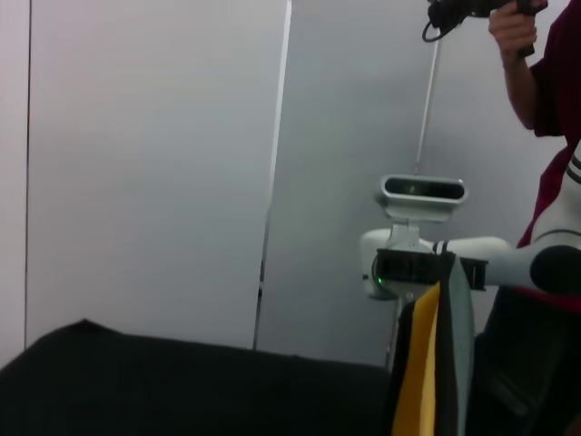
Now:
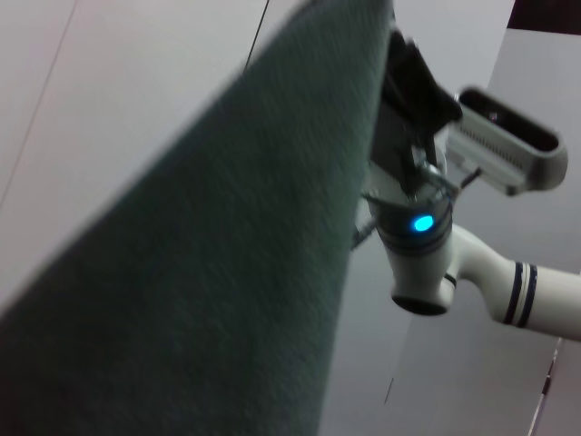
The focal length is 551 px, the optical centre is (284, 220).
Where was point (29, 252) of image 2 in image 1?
out of view
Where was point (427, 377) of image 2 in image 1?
[311, 228]
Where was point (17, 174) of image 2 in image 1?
out of view
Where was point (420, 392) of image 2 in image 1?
[308, 242]
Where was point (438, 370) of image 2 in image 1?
[319, 219]
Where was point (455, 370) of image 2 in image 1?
[334, 216]
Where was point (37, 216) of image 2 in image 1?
out of view
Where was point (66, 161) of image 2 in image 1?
out of view
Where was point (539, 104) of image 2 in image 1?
out of view
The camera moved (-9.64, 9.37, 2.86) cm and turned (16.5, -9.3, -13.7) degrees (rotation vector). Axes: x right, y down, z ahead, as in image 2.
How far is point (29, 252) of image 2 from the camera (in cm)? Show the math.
In image 1: out of view, so can't triangulate
Depth by eye ≈ 60.9 cm
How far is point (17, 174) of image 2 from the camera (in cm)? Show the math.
In image 1: out of view, so can't triangulate
Depth by eye ≈ 56.2 cm
